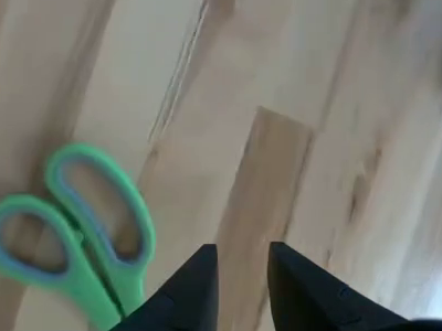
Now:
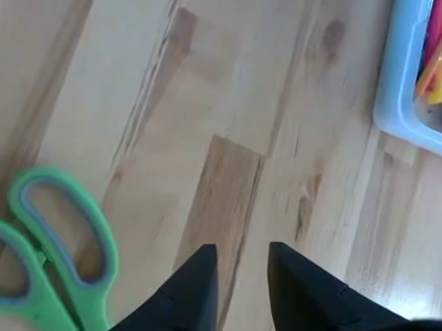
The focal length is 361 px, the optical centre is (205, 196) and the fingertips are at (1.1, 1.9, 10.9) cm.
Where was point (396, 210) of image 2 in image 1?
out of view
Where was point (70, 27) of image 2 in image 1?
out of view
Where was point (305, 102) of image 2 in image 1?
[368, 63]
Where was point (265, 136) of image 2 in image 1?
[318, 106]
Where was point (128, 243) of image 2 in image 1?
[166, 222]
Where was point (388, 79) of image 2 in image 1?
out of view
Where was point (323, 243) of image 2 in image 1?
[380, 226]
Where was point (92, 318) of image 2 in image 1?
[129, 296]
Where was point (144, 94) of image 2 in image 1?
[182, 65]
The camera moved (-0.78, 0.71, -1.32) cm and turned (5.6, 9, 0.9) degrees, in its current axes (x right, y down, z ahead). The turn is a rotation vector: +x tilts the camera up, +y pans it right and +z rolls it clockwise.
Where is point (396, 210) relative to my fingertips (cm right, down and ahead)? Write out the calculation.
In image 1: out of view, so can't triangulate
Depth: about 28.1 cm
Right of the camera: about 15.0 cm
Down from the camera: about 1.0 cm
From the fingertips = (right, down, depth) - fingertips = (15.0, 1.0, 28.1) - (1.1, 1.9, 10.9) = (13.9, -0.9, 17.2) cm
Would the fingertips close on that exact spot? no
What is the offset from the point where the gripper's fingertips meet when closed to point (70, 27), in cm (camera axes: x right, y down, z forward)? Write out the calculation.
In image 1: out of view, so can't triangulate
Depth: about 18.0 cm
Right of the camera: about -6.8 cm
Down from the camera: about -8.6 cm
From the fingertips = (right, down, depth) - fingertips = (-6.8, -8.6, 18.0) - (1.1, 1.9, 10.9) = (-7.9, -10.5, 7.1) cm
Would the fingertips close on that exact spot? no
